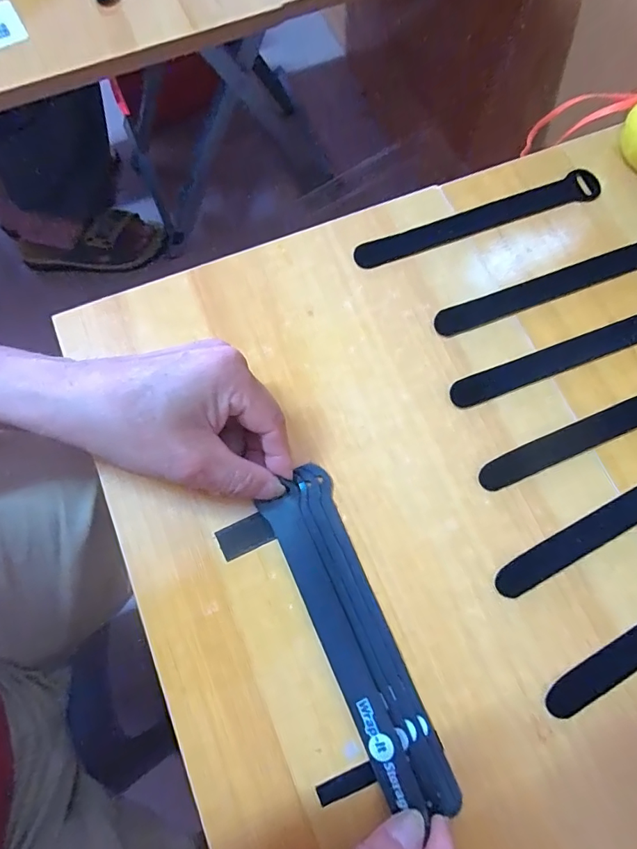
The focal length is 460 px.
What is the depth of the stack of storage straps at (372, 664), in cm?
26.6
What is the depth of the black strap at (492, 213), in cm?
34.5
